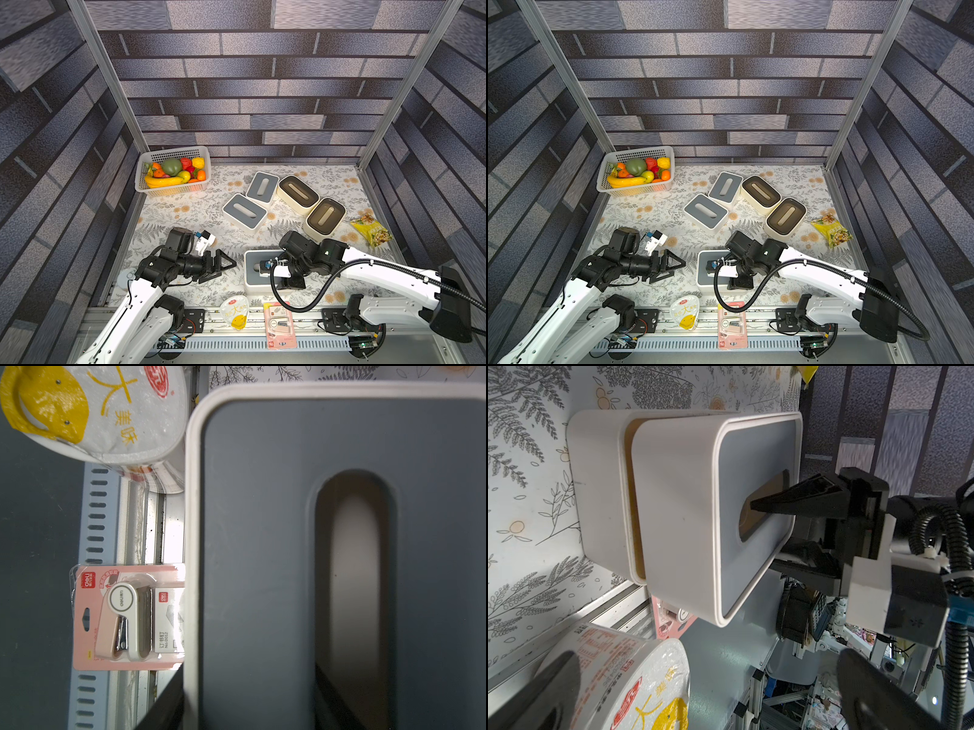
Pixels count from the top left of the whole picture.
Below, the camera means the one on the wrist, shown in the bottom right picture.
the white box at <601, 489> side-to-side offset from the gripper axis: Left by 0.072 m.
vertical error from the gripper's centerline to the white box at <601, 489>, wrist view: Up by 0.017 m.
the white box at <601, 489> offset from fingertips along pointing direction: 0.109 m.
